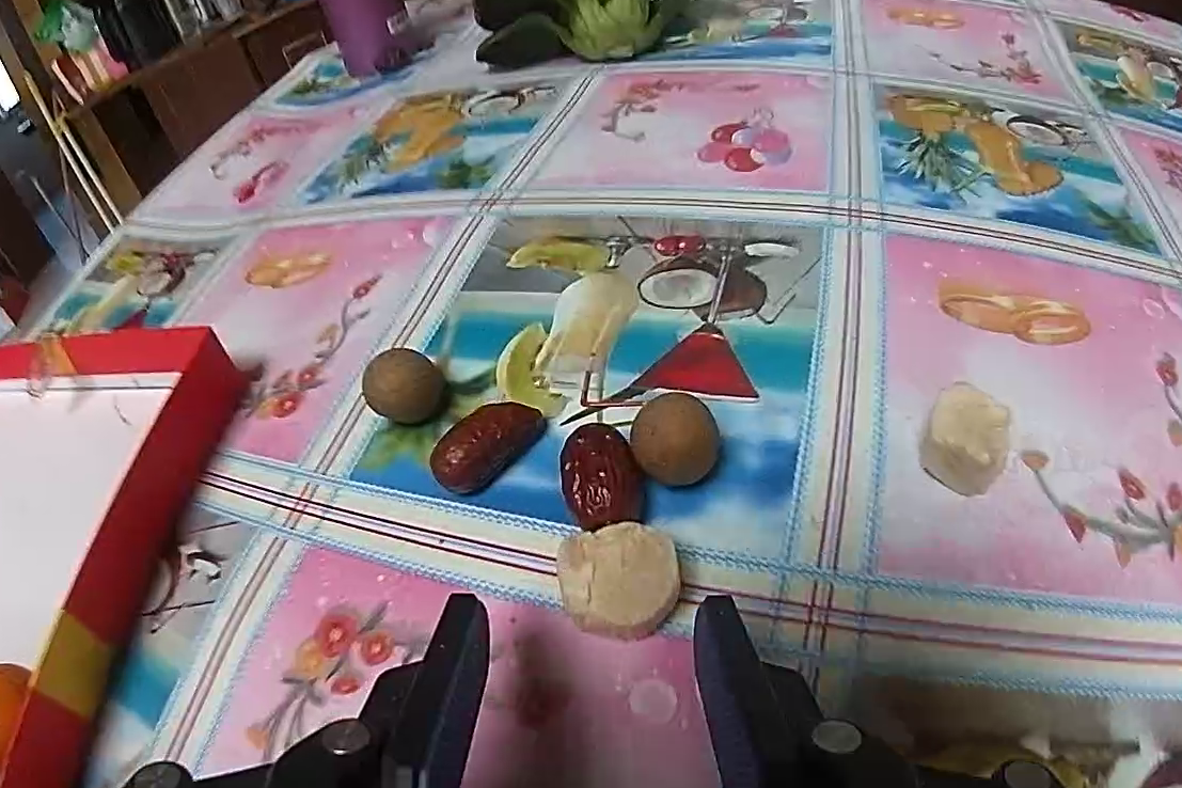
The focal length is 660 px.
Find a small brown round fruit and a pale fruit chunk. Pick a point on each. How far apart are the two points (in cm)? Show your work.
Small brown round fruit: at (672, 439), depth ≈ 14.9 cm
Pale fruit chunk: at (962, 448), depth ≈ 13.6 cm
Gap across the image ≈ 6.8 cm
Depth gap = 14.9 − 13.6 = 1.3 cm
Straight-line distance = √(gap across the image² + depth gap²) = √(6.8² + 1.3²) = 6.9 cm
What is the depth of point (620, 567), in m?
0.135
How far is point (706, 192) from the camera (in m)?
0.237
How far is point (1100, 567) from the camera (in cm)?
12.2
